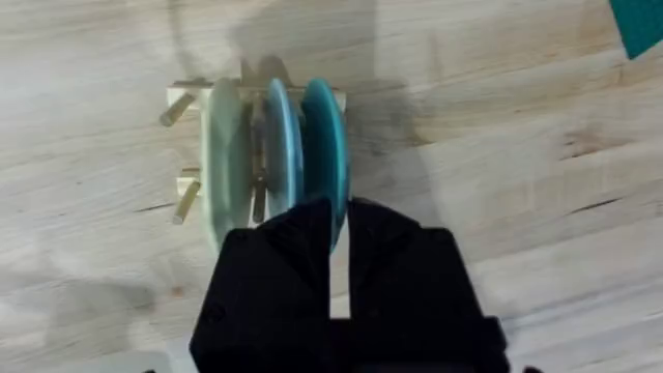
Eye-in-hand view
Seen from the camera, pixel (466, 101) lies at a depth of 31.1 cm.
The scene depth at pixel (47, 257) is 31.4 cm.
Between pixel (411, 47) and pixel (208, 173), the one closer to the camera is pixel (208, 173).
Pixel (267, 79) and pixel (47, 257) are 23.7 cm apart.
Pixel (208, 173) lies at a distance from pixel (411, 47) of about 18.0 cm.
Pixel (267, 79) lies at roughly 28.4 cm from the camera.
